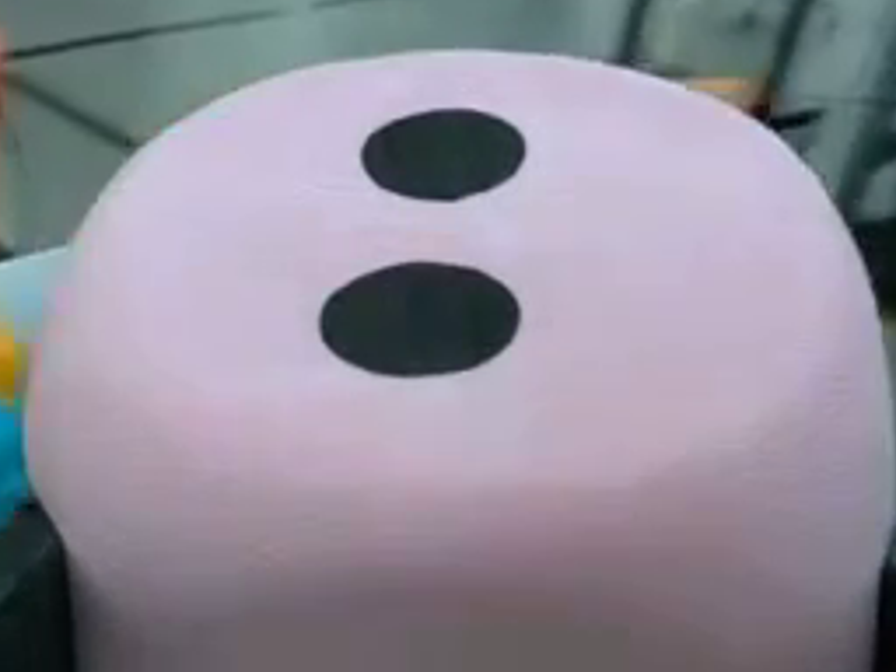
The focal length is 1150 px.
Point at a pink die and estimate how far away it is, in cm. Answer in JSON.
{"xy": [463, 439], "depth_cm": 8.6}
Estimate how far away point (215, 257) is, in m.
0.099
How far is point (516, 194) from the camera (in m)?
0.099
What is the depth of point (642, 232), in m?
0.095
